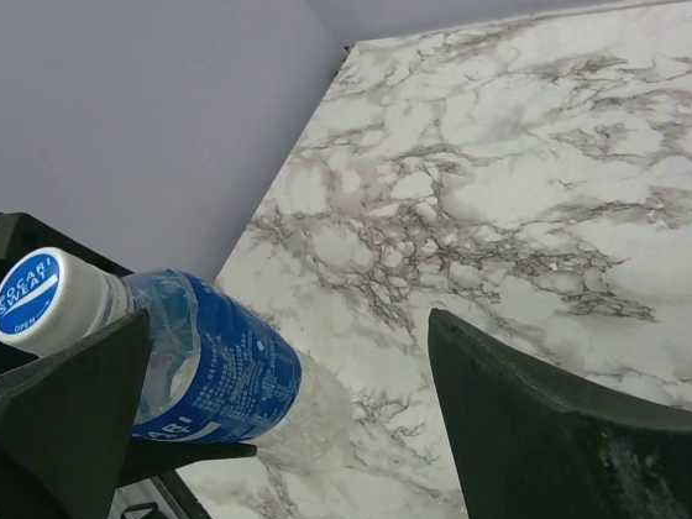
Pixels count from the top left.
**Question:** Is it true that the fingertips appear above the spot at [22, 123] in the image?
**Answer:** No

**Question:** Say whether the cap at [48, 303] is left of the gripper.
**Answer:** Yes

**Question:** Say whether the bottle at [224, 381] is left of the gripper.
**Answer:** Yes

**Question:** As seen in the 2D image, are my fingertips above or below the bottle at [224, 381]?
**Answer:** Above

